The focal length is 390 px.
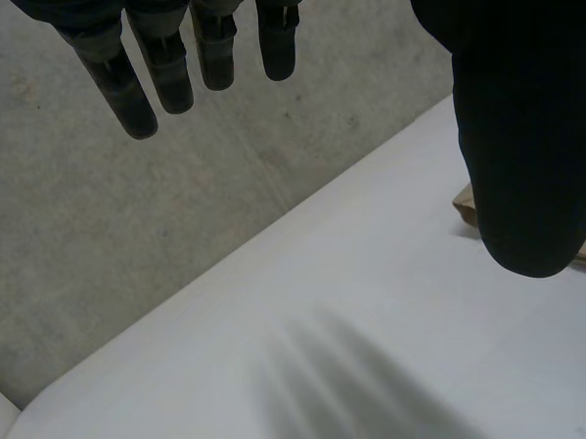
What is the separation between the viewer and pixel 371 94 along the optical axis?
0.780m

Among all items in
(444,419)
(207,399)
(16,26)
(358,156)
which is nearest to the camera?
(444,419)

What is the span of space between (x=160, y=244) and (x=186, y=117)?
22.8 centimetres

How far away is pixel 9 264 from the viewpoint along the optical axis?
0.603 metres

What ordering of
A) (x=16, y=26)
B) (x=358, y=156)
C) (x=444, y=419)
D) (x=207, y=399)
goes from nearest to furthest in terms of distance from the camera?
(x=444, y=419)
(x=207, y=399)
(x=16, y=26)
(x=358, y=156)

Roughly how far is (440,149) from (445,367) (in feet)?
1.406

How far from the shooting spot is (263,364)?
0.394 metres

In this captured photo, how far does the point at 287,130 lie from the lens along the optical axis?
2.398 feet

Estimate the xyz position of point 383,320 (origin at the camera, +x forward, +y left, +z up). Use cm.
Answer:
(37.5, -8.9, -9.9)

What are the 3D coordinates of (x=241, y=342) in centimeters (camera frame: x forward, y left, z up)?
(44.5, 6.1, -14.4)

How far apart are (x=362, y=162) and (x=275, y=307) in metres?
0.392

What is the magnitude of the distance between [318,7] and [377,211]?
0.424 metres

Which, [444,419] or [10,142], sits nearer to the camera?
[444,419]

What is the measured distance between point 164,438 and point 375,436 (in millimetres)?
209

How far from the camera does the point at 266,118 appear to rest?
28.13 inches

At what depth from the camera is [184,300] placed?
0.635m

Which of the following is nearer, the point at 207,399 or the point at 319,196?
the point at 207,399

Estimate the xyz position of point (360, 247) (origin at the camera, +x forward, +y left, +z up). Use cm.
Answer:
(50.7, -8.9, -3.7)

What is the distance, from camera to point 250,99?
700 mm

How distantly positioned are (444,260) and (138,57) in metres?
0.566

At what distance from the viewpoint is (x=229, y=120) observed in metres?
0.692

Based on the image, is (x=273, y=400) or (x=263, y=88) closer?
(x=273, y=400)

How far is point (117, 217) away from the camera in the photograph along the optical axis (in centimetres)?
64.9
